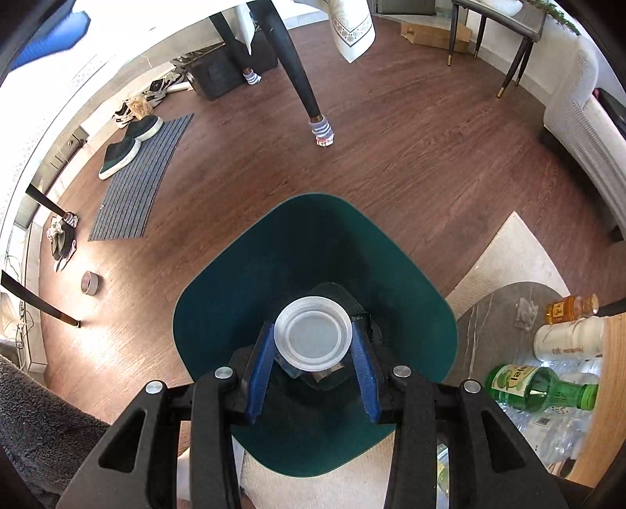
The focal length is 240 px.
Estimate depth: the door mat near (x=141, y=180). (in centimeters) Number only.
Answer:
68.0
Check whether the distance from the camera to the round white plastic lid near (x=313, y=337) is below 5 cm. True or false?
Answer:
false
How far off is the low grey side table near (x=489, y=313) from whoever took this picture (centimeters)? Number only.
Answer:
30.1
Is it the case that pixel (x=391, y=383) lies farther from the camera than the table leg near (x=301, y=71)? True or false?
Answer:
false
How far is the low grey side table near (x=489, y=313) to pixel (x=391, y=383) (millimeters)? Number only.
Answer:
347
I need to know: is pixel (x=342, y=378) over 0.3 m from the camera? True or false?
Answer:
true
